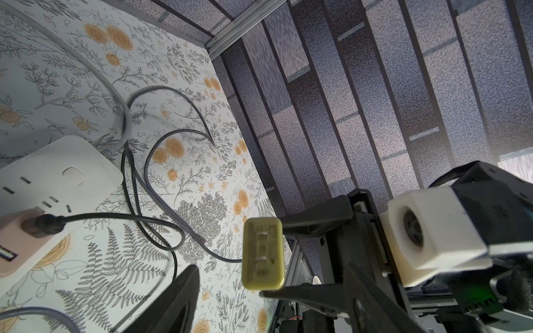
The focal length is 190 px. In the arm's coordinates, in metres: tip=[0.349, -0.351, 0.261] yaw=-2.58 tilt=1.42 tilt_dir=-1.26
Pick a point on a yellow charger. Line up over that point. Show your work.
Yellow charger: at (263, 266)
Going straight down, the gripper lands at: (66, 322)
Gap right in the picture: about 0.015 m
Gap up in the picture: about 0.009 m
Picture right, in the arm's axes = (cos(yaw), sin(yaw)) = (cos(-2.58), sin(-2.58)) = (-0.846, -0.533)
Picture up, in the arm's axes = (-sin(yaw), cos(yaw)) = (0.533, -0.846)
Move = gap right * picture right + gap up * picture up = 0.015 * (-0.846, -0.533) + 0.009 * (0.533, -0.846) = (-0.008, -0.016) m
Goal = tip + move = (0.349, -0.351) + (-0.008, -0.016) = (0.341, -0.367) m
Distance to move = sqrt((-0.008)^2 + (-0.016)^2) = 0.018 m
Lined up to begin with (within 0.02 m)? 0.018 < 0.02, so yes
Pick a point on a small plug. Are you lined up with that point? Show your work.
Small plug: at (50, 226)
Going straight down, the gripper lands at: (66, 322)
Gap right in the picture: about -0.069 m
Gap up in the picture: about 0.033 m
Picture right, in the arm's axes = (cos(yaw), sin(yaw)) = (cos(-2.58), sin(-2.58)) = (-0.846, -0.533)
Picture up, in the arm's axes = (-sin(yaw), cos(yaw)) = (0.533, -0.846)
Move = gap right * picture right + gap up * picture up = -0.069 * (-0.846, -0.533) + 0.033 * (0.533, -0.846) = (0.076, 0.009) m
Goal = tip + move = (0.349, -0.351) + (0.076, 0.009) = (0.425, -0.342) m
Distance to move = sqrt(0.076^2 + 0.009^2) = 0.077 m
Lined up (within 0.02 m)? 0.077 >= 0.02, so no
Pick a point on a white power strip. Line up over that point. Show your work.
White power strip: at (60, 181)
Going straight down, the gripper lands at: (66, 322)
Gap right in the picture: about -0.082 m
Gap up in the picture: about 0.094 m
Picture right, in the arm's axes = (cos(yaw), sin(yaw)) = (cos(-2.58), sin(-2.58)) = (-0.846, -0.533)
Picture up, in the arm's axes = (-sin(yaw), cos(yaw)) = (0.533, -0.846)
Move = gap right * picture right + gap up * picture up = -0.082 * (-0.846, -0.533) + 0.094 * (0.533, -0.846) = (0.119, -0.036) m
Goal = tip + move = (0.349, -0.351) + (0.119, -0.036) = (0.468, -0.387) m
Distance to move = sqrt(0.119^2 + (-0.036)^2) = 0.124 m
Lined up to begin with (within 0.02 m)? 0.124 >= 0.02, so no
